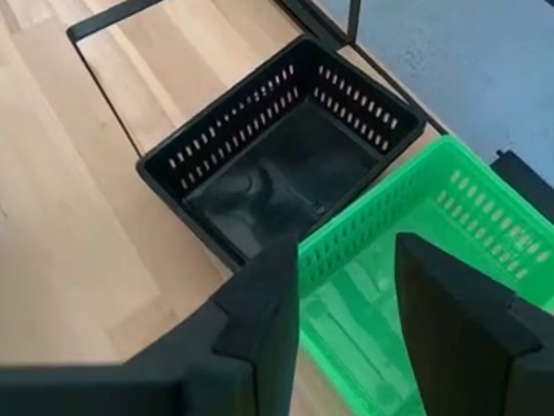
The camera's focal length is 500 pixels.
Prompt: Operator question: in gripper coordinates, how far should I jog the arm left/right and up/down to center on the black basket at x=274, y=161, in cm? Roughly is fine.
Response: left 4, down 7

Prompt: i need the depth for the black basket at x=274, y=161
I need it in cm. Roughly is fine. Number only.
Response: 38

